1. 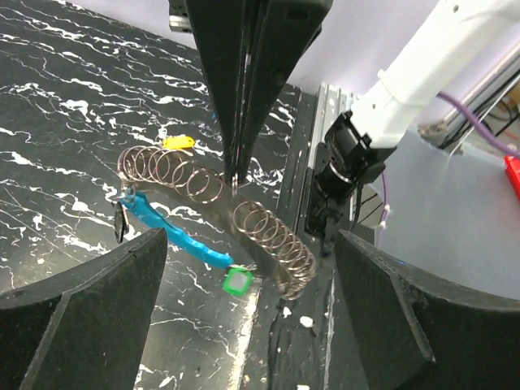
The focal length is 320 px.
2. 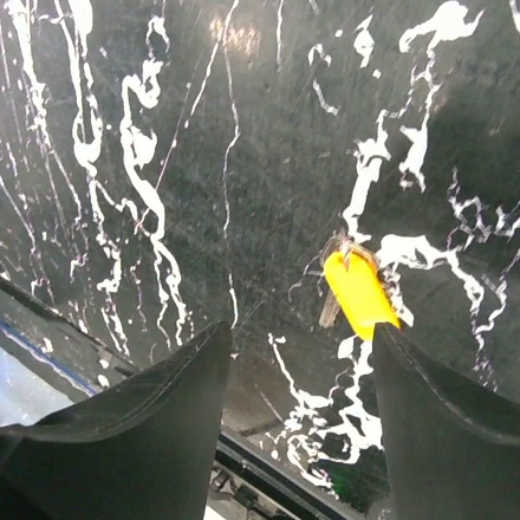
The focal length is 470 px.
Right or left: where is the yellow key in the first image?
left
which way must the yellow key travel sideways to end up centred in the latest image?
left
